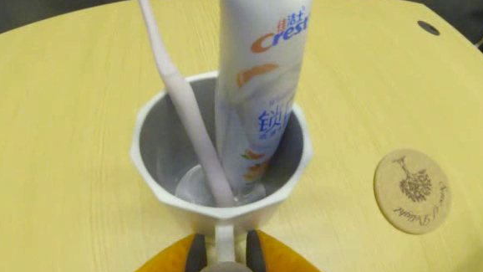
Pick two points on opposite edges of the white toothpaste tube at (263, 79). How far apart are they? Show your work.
True size ~ 3.1 cm
Opposite edges: (218, 78), (297, 81)
Size in pixels = sqrt((297 - 218)**2 + (81 - 78)**2) = 79 px
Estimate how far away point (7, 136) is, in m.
0.23
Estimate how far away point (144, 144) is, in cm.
12.8
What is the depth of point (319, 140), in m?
0.25
